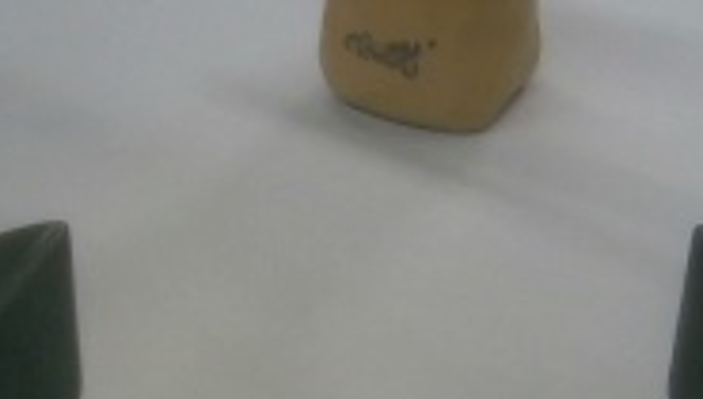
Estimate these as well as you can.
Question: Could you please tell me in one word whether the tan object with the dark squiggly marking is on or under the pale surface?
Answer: On

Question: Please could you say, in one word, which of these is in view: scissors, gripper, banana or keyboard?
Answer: Gripper

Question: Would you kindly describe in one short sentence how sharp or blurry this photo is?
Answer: The photo is rather blurry, with soft edges and little fine detail.

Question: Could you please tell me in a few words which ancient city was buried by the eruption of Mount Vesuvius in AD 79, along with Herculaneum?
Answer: The city of Pompeii

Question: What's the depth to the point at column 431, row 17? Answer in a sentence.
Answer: The point at column 431, row 17 sits 28.5 cm from the camera.

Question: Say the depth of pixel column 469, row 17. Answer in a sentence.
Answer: Measured from the camera, pixel column 469, row 17 is 28.4 cm away.

